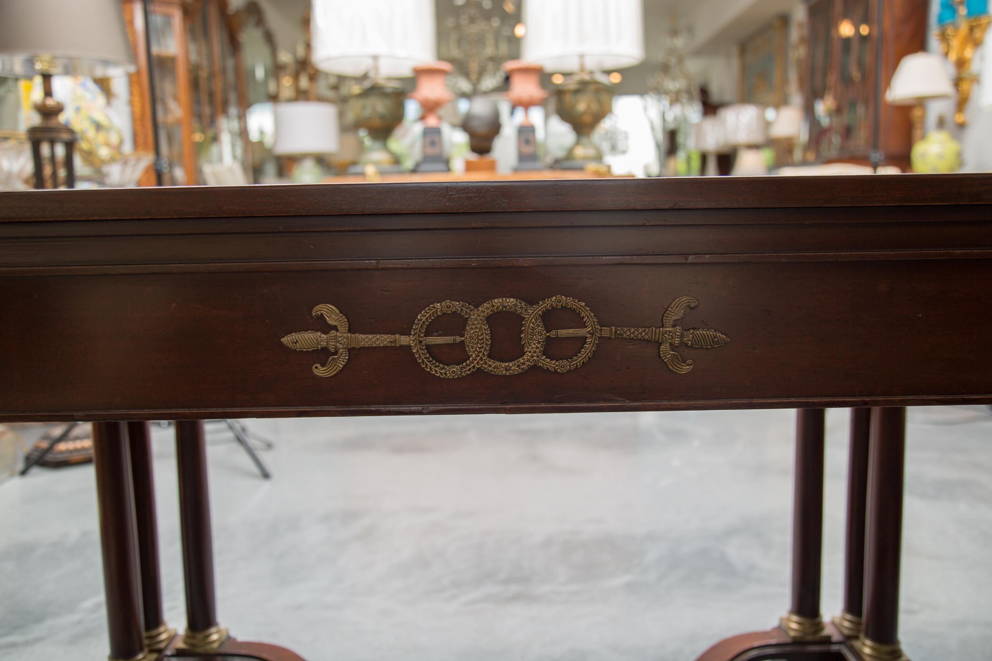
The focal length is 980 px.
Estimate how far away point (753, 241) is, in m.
2.062
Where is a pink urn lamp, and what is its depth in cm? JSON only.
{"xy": [430, 108], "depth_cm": 385.8}
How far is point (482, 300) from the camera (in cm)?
209.4
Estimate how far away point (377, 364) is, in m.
2.114
